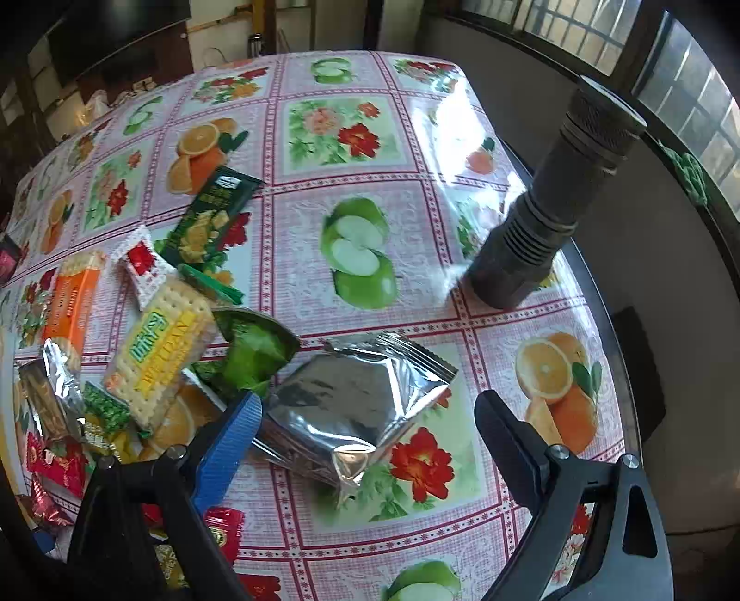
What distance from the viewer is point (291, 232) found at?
0.186 metres

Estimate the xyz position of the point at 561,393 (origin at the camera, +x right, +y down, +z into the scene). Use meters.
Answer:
(0.130, 0.054, 0.153)

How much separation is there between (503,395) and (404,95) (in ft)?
0.926

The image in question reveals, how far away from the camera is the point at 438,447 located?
138 mm

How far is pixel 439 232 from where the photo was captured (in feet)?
0.644

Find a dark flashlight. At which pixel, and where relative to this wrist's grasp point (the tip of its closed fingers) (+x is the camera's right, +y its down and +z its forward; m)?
(550, 208), offset (0.084, -0.085, -0.023)

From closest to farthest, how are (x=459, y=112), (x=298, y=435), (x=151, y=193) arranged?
1. (x=298, y=435)
2. (x=151, y=193)
3. (x=459, y=112)

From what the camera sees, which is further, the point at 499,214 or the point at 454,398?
the point at 499,214

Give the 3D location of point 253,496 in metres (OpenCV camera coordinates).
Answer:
(-0.059, 0.096, 0.119)

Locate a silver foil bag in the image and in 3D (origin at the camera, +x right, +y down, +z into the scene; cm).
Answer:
(356,407), at (-0.5, 4.3, 12.4)

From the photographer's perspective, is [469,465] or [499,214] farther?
[499,214]

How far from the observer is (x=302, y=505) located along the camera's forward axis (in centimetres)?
11.9

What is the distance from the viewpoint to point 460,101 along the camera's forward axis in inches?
9.44

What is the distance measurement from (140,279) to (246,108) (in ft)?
0.616

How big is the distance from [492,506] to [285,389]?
133mm

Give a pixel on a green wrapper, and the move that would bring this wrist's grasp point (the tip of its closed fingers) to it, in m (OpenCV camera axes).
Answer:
(252, 351), offset (-0.056, -0.018, 0.000)

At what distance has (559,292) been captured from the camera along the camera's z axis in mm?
183

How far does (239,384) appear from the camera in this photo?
12.5cm

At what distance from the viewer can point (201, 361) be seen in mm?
146

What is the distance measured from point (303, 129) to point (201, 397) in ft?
0.713
